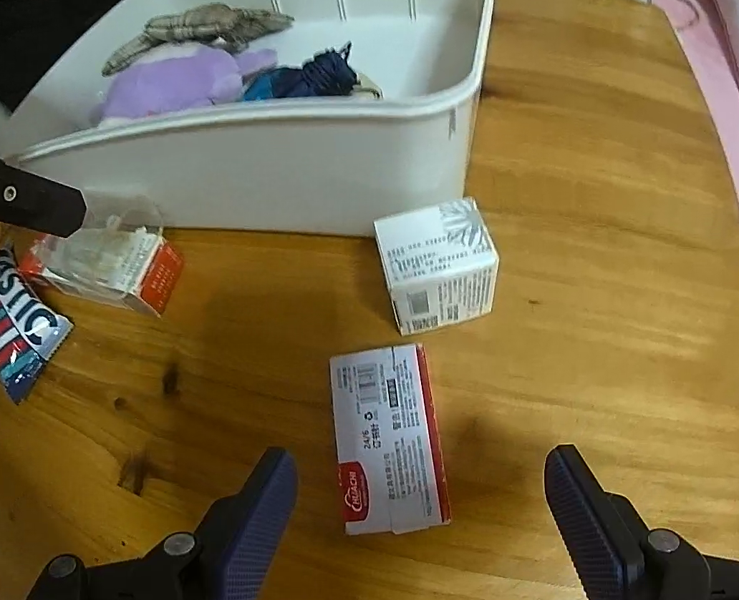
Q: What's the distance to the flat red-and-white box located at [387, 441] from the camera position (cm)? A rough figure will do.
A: The camera is 15 centimetres from the flat red-and-white box located at [387, 441].
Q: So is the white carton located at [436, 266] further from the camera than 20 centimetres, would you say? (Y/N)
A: N
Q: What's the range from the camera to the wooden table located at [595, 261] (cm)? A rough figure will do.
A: That's 17 centimetres.
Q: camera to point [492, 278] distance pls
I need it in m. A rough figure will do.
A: The camera is 0.15 metres from point [492, 278].
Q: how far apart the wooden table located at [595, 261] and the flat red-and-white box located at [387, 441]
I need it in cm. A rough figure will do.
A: Approximately 12 centimetres.
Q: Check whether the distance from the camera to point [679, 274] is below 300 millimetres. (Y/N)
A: Y
